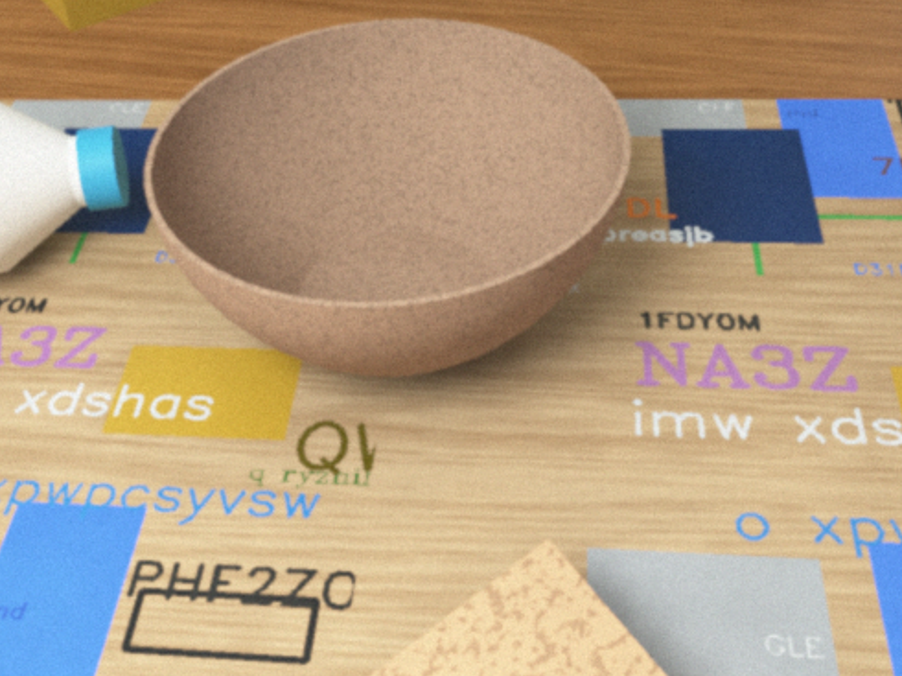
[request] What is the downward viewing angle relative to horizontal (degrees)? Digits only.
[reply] 44
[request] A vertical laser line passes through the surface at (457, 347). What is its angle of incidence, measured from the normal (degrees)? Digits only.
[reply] 63
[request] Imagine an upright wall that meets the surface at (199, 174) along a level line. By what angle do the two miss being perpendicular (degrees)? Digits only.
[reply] 67
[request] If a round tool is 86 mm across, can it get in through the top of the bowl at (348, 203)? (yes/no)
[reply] Yes
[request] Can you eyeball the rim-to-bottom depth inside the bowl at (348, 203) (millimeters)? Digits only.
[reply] 67
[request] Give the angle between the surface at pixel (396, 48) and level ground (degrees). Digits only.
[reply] 78
